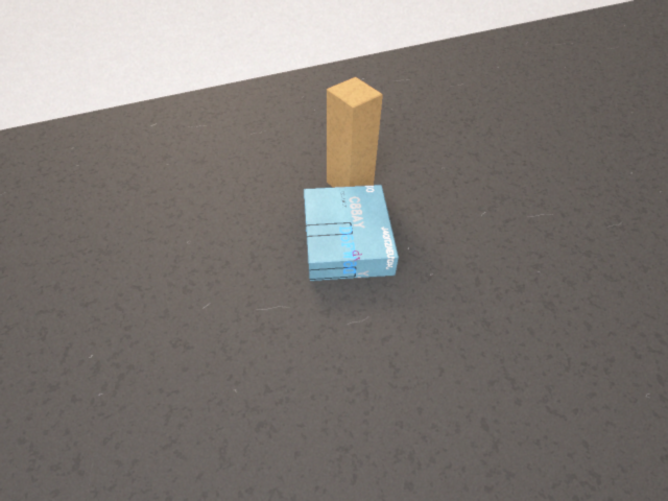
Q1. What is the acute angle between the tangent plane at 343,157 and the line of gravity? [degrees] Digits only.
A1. 0

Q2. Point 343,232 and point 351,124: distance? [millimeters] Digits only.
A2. 82

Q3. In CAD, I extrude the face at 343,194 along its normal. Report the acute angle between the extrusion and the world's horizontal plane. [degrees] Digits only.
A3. 90

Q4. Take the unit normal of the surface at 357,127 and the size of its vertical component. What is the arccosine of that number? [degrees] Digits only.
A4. 90

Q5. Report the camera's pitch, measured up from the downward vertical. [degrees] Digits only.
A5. 40

